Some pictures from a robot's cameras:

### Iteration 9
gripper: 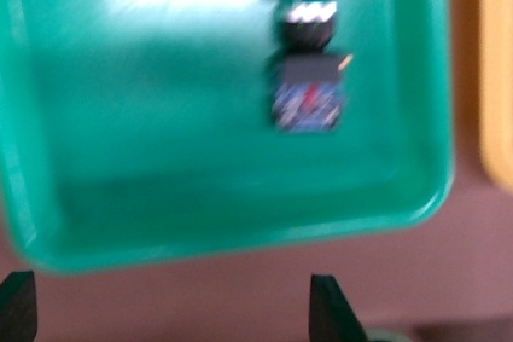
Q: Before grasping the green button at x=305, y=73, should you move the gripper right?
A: Yes

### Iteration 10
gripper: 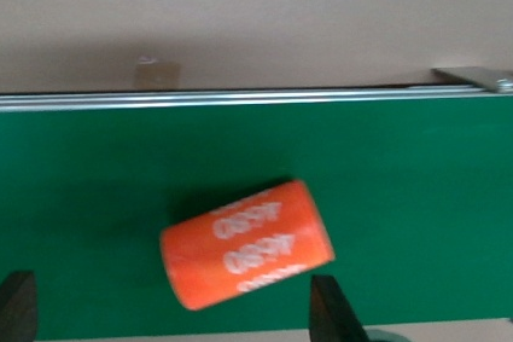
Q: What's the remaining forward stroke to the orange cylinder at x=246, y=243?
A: 6.8 cm more.
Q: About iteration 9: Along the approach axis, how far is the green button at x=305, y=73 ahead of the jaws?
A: About 8.9 cm.
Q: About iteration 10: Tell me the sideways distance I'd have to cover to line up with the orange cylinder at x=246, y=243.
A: For the orange cylinder at x=246, y=243: 3.1 cm right.
